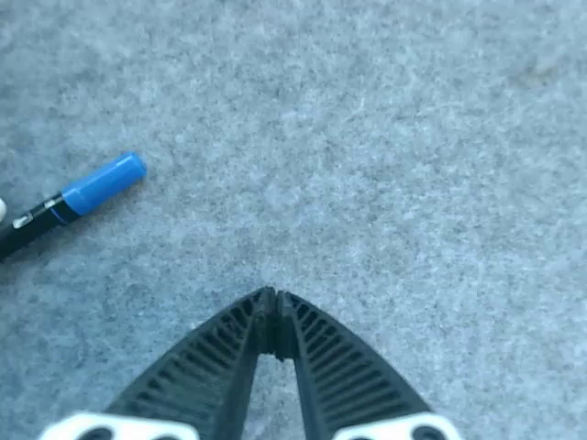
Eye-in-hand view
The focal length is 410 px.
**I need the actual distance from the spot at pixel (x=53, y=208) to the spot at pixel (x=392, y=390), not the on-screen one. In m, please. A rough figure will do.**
0.11 m.

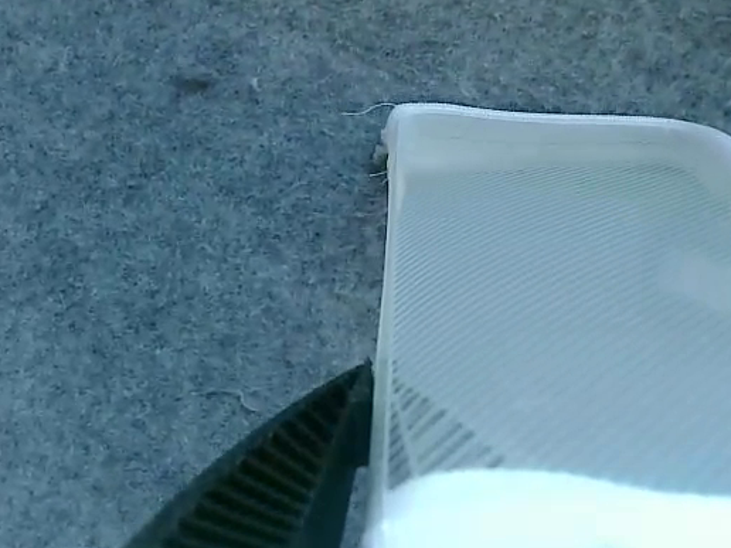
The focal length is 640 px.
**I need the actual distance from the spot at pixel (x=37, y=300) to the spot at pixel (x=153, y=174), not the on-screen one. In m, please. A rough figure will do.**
0.07 m.

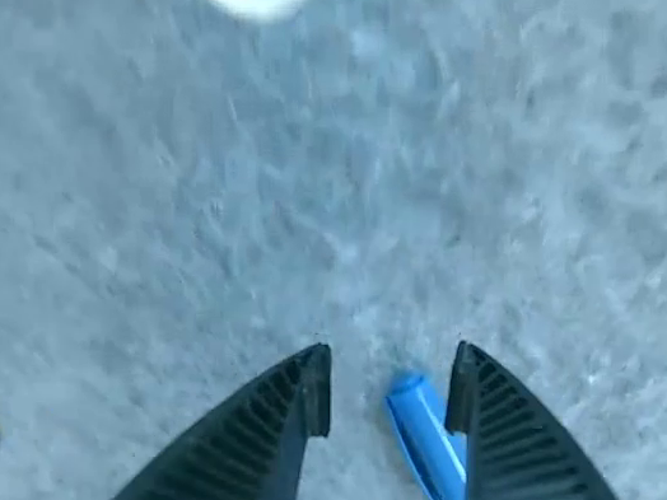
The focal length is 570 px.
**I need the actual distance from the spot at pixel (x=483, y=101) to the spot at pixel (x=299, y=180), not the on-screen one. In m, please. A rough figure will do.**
0.05 m.

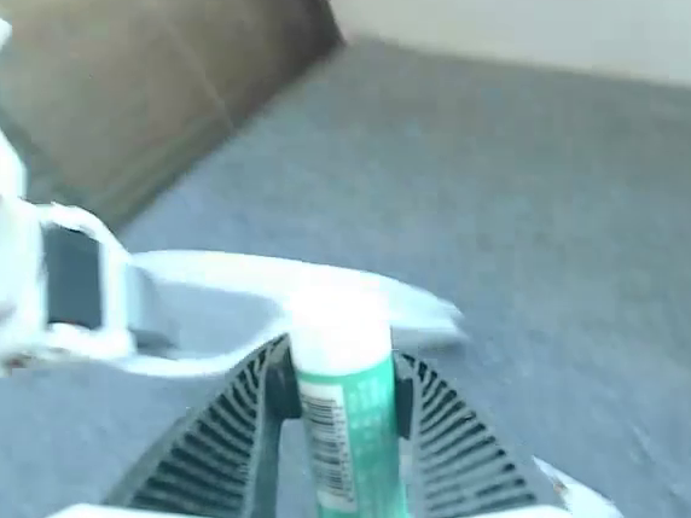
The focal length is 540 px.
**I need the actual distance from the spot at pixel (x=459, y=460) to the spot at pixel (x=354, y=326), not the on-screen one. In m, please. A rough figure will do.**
0.03 m.

